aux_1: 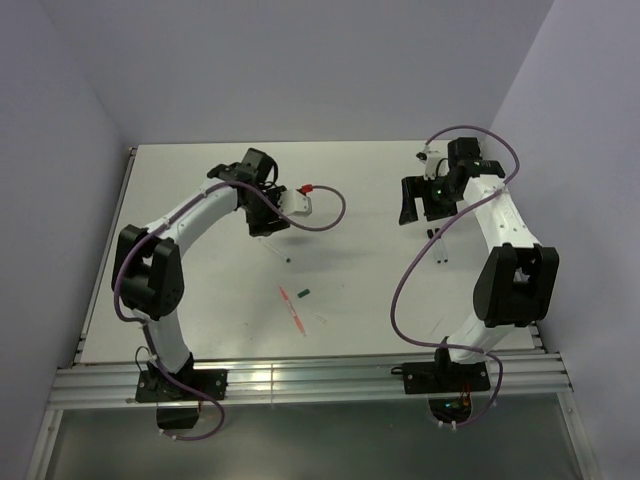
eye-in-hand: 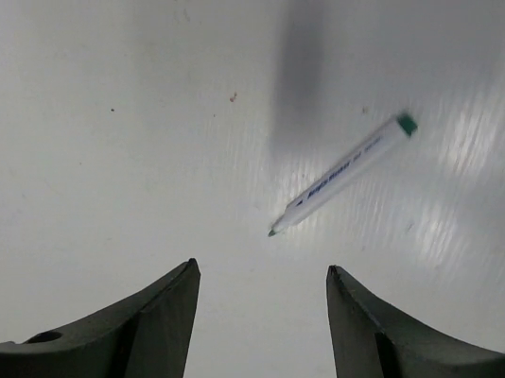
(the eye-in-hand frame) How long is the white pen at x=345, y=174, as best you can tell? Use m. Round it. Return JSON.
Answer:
{"estimate_m": 0.11}
